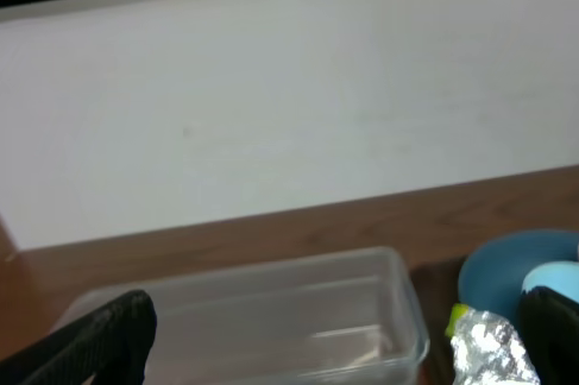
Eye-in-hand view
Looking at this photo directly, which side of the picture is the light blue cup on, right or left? Right.
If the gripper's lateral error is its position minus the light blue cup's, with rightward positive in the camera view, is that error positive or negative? Negative.
